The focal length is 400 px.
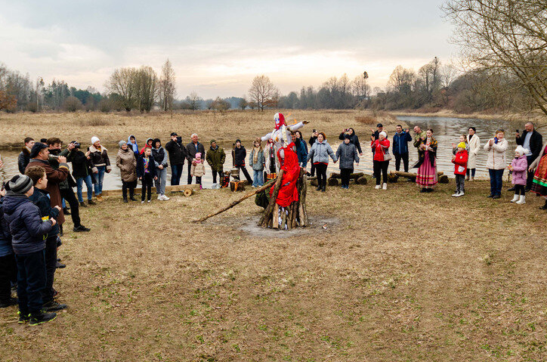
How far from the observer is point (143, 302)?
5679 millimetres

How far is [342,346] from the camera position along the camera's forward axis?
15.1ft

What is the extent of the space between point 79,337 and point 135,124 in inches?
1599

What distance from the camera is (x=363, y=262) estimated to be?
276 inches

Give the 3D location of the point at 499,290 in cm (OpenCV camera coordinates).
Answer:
(330, 160, 587)

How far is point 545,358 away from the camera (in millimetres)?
4303

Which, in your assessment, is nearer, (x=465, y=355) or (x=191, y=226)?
(x=465, y=355)

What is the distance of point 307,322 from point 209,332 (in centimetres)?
124

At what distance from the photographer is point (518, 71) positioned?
1171 cm

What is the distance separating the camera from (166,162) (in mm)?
12476

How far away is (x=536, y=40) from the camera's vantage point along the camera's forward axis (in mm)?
11078

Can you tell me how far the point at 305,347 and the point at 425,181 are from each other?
9.35 m

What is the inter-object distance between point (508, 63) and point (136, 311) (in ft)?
38.0

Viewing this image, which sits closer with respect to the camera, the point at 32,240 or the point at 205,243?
the point at 32,240

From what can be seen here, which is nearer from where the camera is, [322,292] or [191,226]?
[322,292]

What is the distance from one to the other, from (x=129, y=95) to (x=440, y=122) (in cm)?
5290

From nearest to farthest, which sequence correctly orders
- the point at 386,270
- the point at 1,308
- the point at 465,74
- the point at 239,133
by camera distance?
the point at 1,308, the point at 386,270, the point at 465,74, the point at 239,133

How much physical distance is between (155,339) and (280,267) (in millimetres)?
2676

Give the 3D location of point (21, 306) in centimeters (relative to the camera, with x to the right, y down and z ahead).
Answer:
(-319, 159, 499)

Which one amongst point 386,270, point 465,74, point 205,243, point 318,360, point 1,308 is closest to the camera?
point 318,360

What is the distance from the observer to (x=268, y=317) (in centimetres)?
526

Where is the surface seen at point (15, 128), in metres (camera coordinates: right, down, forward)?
(-23.44, -4.73, 36.12)

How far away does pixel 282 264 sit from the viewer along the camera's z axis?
23.0 ft
